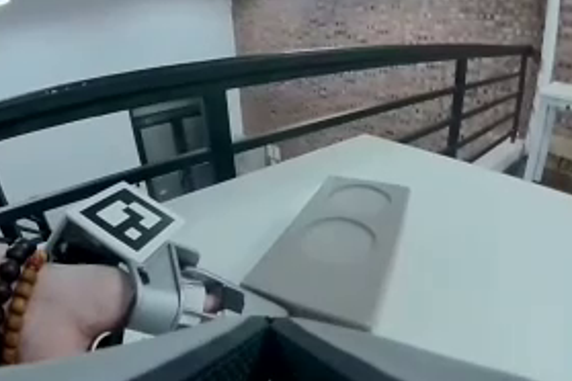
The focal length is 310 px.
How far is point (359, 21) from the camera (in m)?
3.556
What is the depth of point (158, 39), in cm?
484.4
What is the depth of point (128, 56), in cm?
464.0
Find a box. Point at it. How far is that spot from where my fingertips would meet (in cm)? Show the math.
Where the fingertips would meet: pixel (255, 310), depth: about 10.7 cm
Box: pixel (331, 240), depth: about 31.1 cm
Forward = object depth - fingertip depth = 31.1 - 10.7 = 20.4 cm
Right of the fingertips: about 6.5 cm
Down from the fingertips: about 2.5 cm
Straight-line distance = sqrt(forward^2 + right^2 + down^2) = sqrt(20.4^2 + 6.5^2 + 2.5^2) = 21.6 cm
